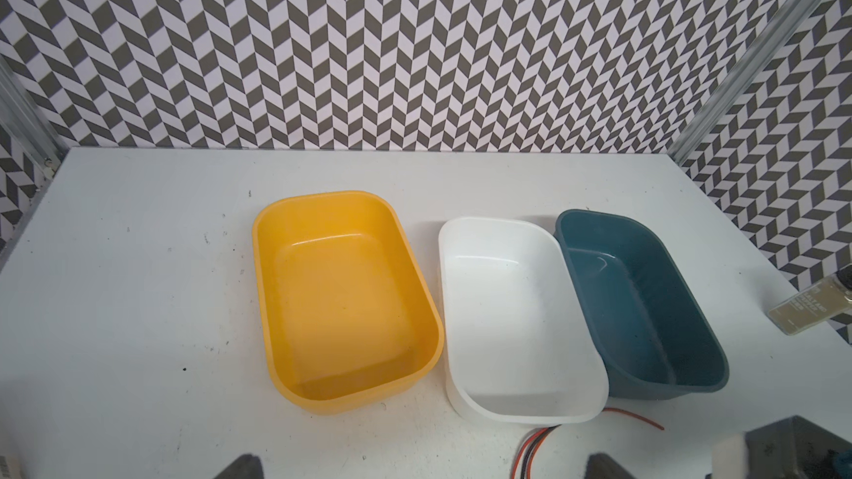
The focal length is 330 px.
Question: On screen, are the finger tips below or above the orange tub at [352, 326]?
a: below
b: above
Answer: a

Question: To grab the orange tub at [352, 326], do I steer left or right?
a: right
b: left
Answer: b

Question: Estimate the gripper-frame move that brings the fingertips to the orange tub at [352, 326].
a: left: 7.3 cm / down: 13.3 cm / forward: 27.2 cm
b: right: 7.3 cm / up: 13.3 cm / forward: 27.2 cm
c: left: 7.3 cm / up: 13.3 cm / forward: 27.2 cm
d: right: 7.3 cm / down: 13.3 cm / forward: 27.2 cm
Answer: a

